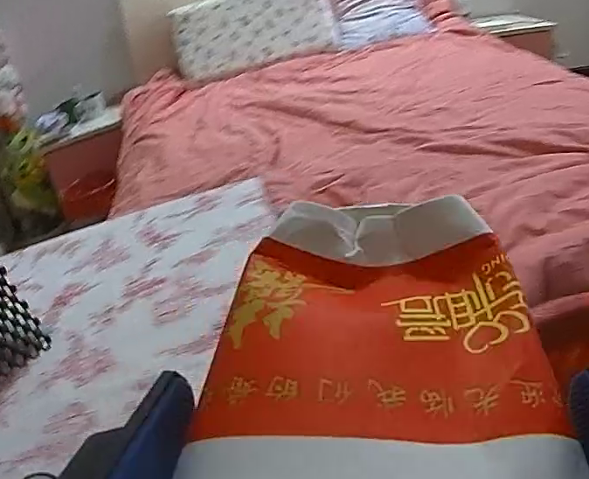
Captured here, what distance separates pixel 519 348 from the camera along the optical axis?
4.03 inches

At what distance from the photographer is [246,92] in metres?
1.874

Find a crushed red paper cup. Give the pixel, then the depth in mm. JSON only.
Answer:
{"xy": [378, 369], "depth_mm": 101}

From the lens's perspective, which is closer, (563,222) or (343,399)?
(343,399)

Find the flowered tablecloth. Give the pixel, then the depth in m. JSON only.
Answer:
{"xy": [179, 300], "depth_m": 0.400}

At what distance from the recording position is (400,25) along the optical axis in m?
2.139

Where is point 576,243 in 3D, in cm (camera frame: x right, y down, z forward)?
(41.8, 0.6, 72.4)

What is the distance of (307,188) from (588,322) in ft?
2.705

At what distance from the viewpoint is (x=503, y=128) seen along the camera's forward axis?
3.880 feet

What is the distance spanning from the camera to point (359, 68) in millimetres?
1879

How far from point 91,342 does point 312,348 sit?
32.0 centimetres

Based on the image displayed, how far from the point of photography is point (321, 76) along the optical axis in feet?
6.142

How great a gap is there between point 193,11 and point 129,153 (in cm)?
76.8

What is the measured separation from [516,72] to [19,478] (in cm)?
165.6

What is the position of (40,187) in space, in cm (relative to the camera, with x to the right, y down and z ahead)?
(-117.7, -23.4, 227.2)

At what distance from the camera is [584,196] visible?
0.833 meters

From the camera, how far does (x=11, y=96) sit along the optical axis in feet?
6.853

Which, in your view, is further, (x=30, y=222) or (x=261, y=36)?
(x=30, y=222)
